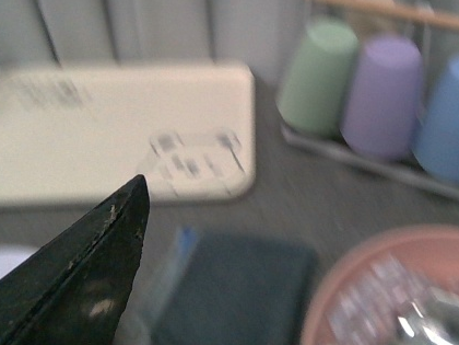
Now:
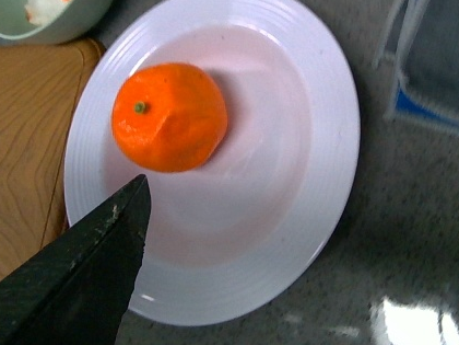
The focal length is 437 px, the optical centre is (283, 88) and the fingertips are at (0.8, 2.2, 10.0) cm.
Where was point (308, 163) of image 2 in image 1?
out of view
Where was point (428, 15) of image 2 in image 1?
[178, 293]
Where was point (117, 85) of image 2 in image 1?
out of view
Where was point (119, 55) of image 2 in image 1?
out of view
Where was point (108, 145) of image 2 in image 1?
out of view
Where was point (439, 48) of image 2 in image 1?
[181, 318]
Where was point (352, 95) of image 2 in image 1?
out of view
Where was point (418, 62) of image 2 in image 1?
[165, 330]
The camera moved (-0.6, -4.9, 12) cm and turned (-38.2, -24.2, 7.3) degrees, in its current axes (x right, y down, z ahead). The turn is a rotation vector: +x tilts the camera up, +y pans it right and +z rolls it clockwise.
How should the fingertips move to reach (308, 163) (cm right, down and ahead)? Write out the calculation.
Same point in image 1: out of view, so can't triangulate
Depth ≈ 24.9 cm
Right of the camera = (x - centre x) · depth / focal length = (308 - 283) · 24.9 / 437 = 1.4 cm
Down from the camera = (y - centre y) · depth / focal length = (163 - 88) · 24.9 / 437 = 4.3 cm
From the fingertips = (right, down, depth) - fingertips = (1.4, 4.3, 24.9) - (0.8, 2.2, 10.0) = (0.6, 2.1, 14.9) cm
Between the fingers? no
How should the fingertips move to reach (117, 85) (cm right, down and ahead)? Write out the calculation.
Same point in image 1: out of view, so can't triangulate
Depth ≈ 32.2 cm
Right of the camera = (x - centre x) · depth / focal length = (117 - 283) · 32.2 / 437 = -12.2 cm
Down from the camera = (y - centre y) · depth / focal length = (85 - 88) · 32.2 / 437 = -0.2 cm
From the fingertips = (right, down, depth) - fingertips = (-12.2, -0.2, 32.2) - (0.8, 2.2, 10.0) = (-13.0, -2.4, 22.2) cm
Between the fingers? no
